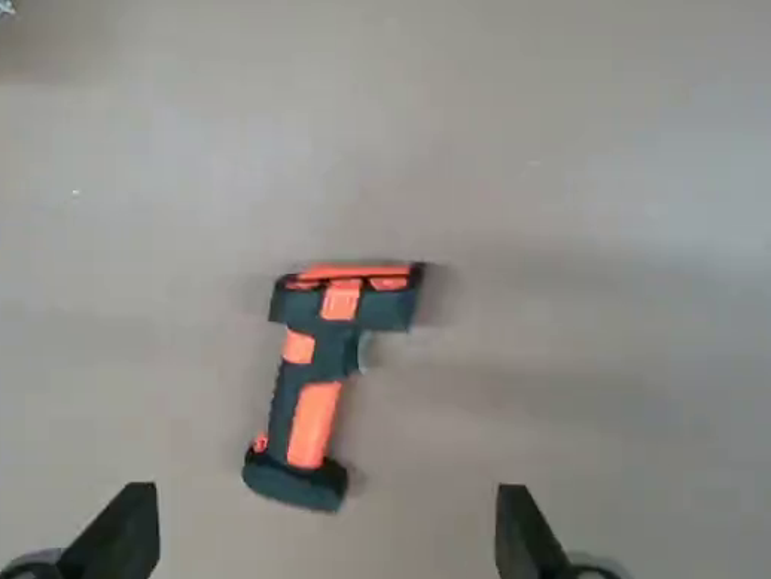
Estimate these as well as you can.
The left/right gap between the gripper fingers and the scanner at pixel [317, 383] measures 2.7 cm left.
Counting only the direction the gripper points, the scanner at pixel [317, 383] is ahead of the jaw tips by 25.1 cm.
